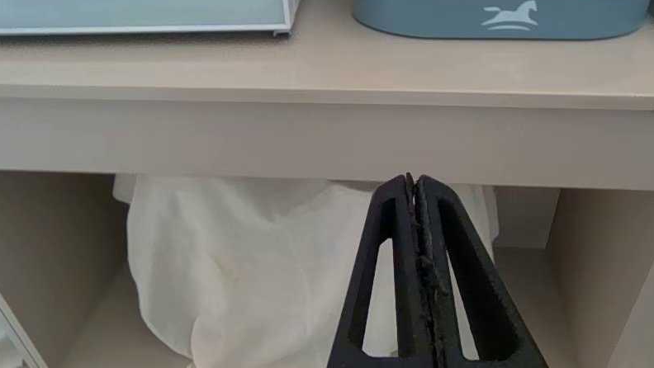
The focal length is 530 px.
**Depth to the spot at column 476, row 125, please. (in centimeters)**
I'd estimate 48.7 cm.

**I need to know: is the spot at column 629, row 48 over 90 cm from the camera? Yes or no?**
no

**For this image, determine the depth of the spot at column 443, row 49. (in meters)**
Somewhere near 0.547 m.

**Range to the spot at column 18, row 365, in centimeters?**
84.3 cm or so.

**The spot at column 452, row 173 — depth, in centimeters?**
I'd say 52.5 cm.

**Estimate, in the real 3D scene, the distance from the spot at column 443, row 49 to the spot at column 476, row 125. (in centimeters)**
It comes to 10.3 cm.

